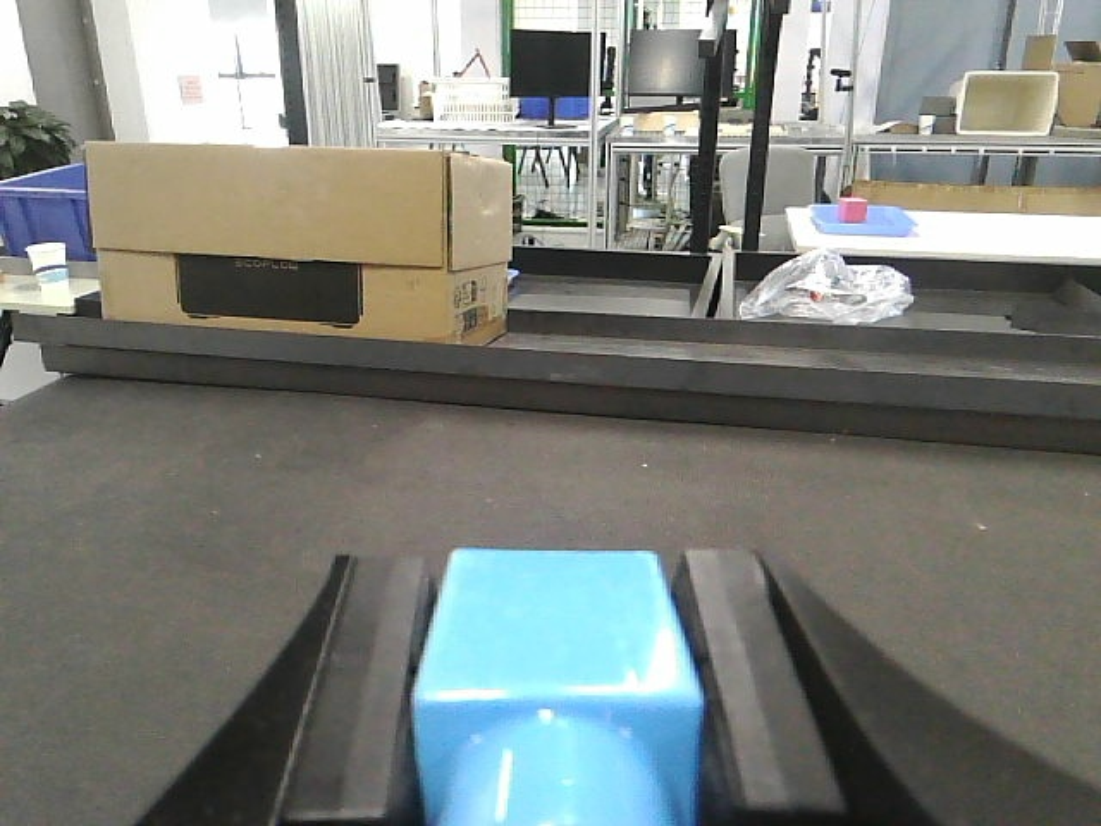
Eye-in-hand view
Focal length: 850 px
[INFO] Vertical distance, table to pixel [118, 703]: 0 millimetres
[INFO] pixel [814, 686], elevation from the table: 336 millimetres
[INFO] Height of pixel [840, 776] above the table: 335 millimetres
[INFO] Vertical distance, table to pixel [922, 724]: 339 millimetres
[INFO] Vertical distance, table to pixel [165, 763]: 0 millimetres
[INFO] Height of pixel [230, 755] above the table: 336 millimetres
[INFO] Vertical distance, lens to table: 398 millimetres
